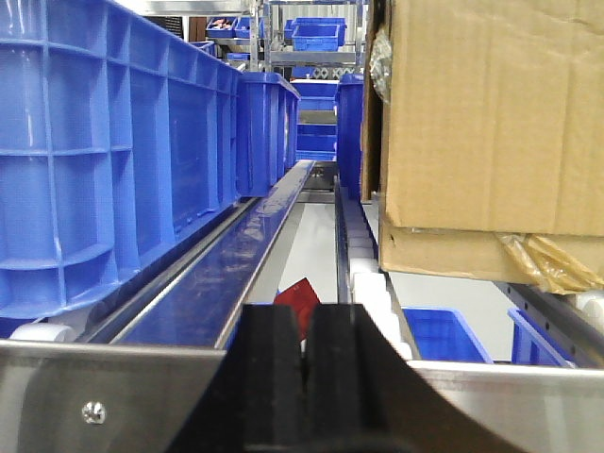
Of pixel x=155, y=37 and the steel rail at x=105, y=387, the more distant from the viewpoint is pixel x=155, y=37.
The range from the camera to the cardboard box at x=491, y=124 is 0.292 meters.
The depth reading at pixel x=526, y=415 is 0.185 meters.
